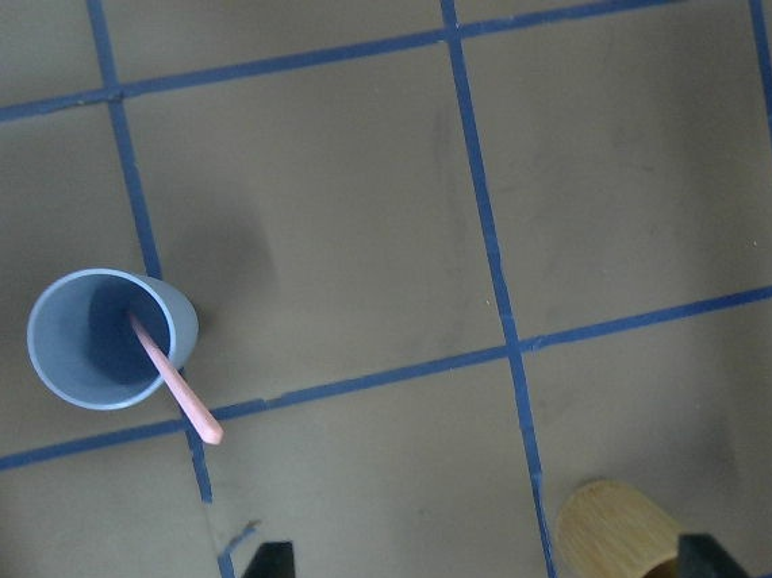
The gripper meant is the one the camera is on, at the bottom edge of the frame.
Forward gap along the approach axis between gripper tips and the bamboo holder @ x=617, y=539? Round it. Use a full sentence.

The axial distance from the jaws to the bamboo holder @ x=617, y=539 is 24 centimetres.

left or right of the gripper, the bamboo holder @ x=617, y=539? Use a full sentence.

For alignment with the bamboo holder @ x=617, y=539, the direction of travel is right.

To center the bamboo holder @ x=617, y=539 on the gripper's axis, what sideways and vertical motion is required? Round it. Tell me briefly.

It's 10 centimetres right and 10 centimetres down.

